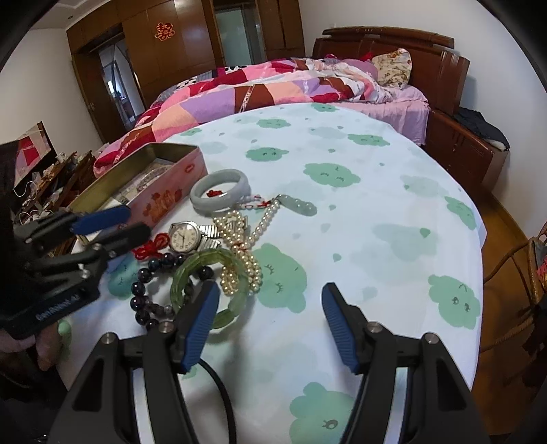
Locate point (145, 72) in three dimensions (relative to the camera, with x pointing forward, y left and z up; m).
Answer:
(2.007, 1.804, 2.374)

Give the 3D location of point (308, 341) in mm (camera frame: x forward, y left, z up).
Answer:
(125, -28, -72)

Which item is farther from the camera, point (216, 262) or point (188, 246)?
point (188, 246)

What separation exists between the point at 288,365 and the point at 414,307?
0.100 m

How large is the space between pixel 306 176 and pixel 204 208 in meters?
0.129

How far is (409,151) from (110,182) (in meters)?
0.490

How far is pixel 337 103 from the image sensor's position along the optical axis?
34.95 inches

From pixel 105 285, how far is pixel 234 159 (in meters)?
0.251

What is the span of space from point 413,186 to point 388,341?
0.217 meters

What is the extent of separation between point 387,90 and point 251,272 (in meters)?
1.399

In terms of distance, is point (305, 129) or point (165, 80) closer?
point (305, 129)

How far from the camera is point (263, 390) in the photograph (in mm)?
105

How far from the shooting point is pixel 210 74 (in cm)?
157.2

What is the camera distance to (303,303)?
147mm

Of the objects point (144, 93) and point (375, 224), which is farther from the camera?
point (144, 93)

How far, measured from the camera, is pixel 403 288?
0.134 m

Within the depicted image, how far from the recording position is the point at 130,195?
284mm

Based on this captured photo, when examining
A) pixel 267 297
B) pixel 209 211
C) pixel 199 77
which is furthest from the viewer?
pixel 199 77

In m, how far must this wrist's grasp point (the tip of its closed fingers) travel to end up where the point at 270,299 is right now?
0.028

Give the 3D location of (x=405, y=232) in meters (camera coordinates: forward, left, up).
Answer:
(0.169, -0.132, 0.001)

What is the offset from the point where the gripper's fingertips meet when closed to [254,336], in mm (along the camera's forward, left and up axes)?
(6, 10, -36)

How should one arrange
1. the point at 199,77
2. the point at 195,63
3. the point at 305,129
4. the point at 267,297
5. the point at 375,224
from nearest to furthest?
the point at 267,297 < the point at 375,224 < the point at 305,129 < the point at 199,77 < the point at 195,63

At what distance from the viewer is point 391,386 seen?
0.142ft

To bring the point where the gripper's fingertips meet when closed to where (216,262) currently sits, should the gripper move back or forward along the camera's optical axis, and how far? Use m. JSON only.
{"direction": "forward", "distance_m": 0.043}

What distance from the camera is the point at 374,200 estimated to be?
20.5cm

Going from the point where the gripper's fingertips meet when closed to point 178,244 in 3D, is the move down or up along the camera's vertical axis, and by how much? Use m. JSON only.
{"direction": "up", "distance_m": 0.026}

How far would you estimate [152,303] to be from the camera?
158mm
